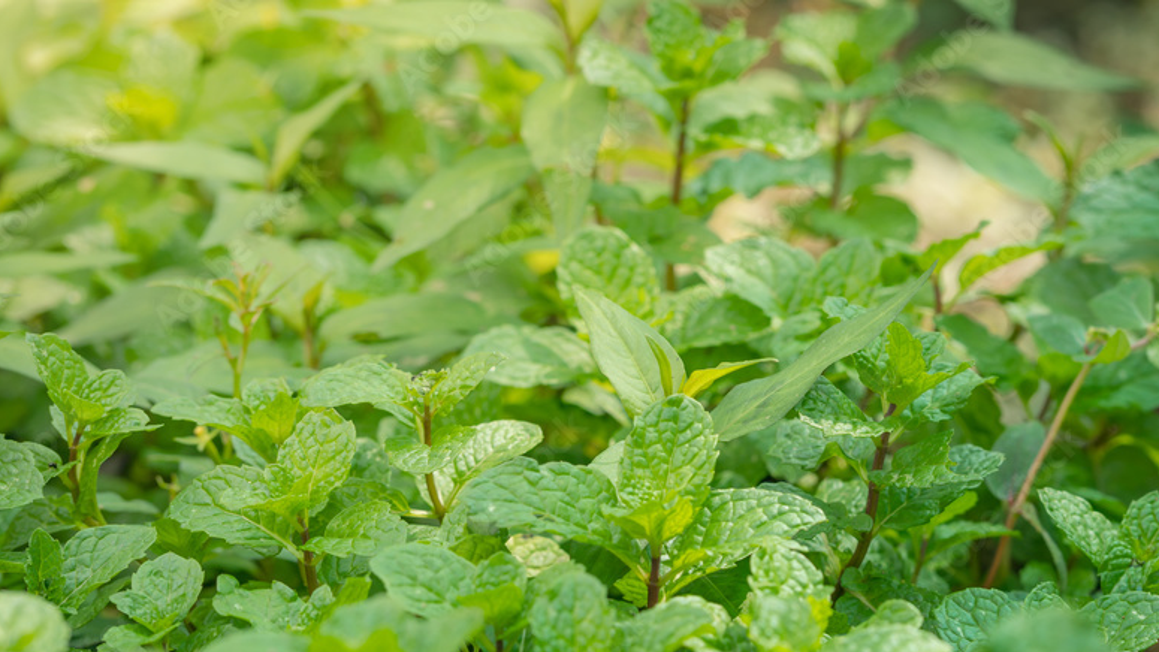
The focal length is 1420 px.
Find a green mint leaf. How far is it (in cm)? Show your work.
Location: (803, 370)
Edges: (717, 432), (926, 281)
Size in pixels = √((926 − 717)² + (432 − 281)²) = 258 px
Physical size ≈ 7.8 cm
Depth = focal length × physical size ÷ size in pixels = 1420 × 7.8 ÷ 258 = 42.9 cm
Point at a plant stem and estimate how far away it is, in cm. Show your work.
Location: (1032, 471)
Edges: (984, 585), (1086, 361)
Size in pixels = √((1086 − 984)² + (585 − 361)²) = 246 px
Physical size ≈ 8.6 cm
Depth = focal length × physical size ÷ size in pixels = 1420 × 8.6 ÷ 246 = 49.6 cm
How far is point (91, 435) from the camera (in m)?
0.448
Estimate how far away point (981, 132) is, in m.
0.652
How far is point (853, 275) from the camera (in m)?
0.514
